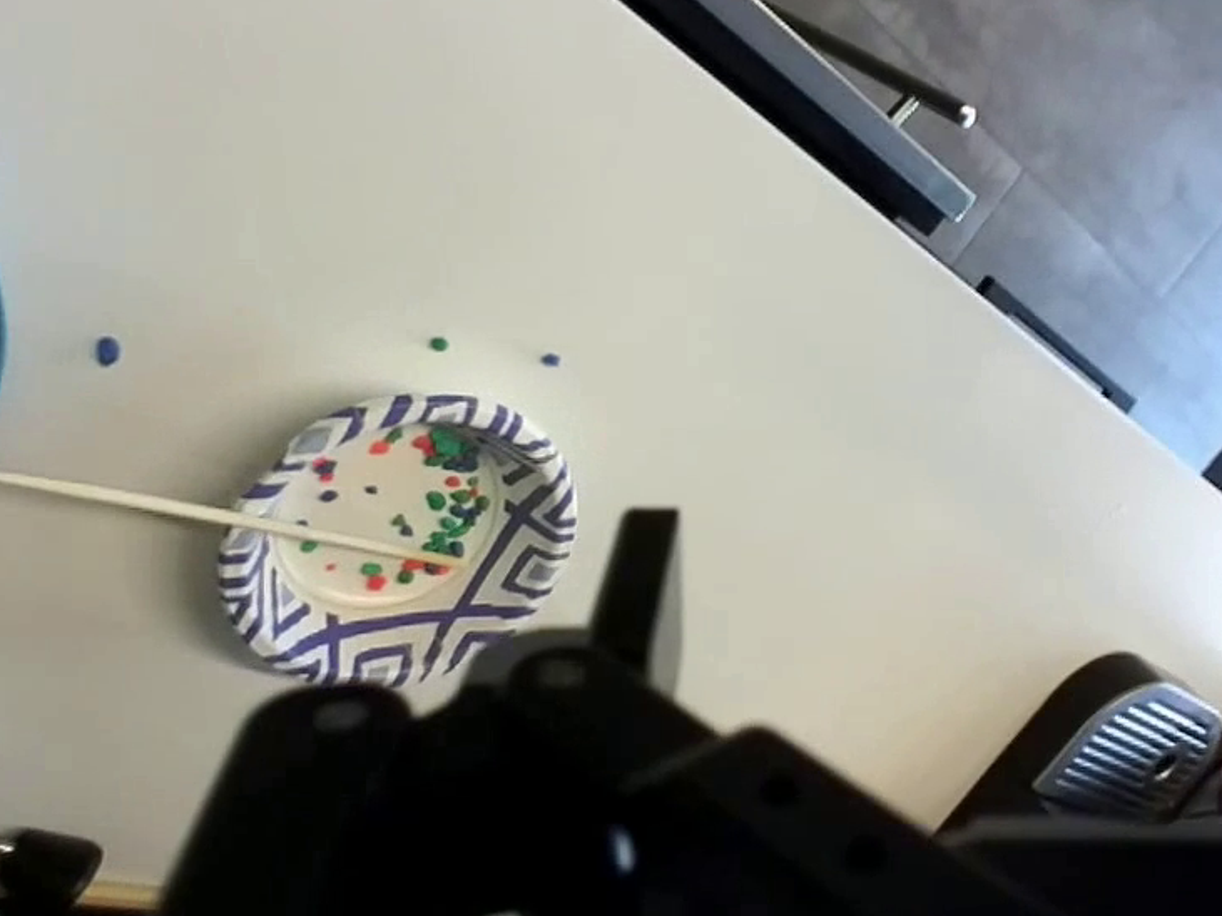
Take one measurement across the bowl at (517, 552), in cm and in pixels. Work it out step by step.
Real size ≈ 14.7 cm
Opposite edges: (250, 649), (538, 431)
Size in pixels = sqrt((538 - 250)^2 + (649 - 431)^2) = 361 px
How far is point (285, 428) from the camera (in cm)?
49.9
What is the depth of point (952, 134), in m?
1.644
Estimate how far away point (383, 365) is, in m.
0.505
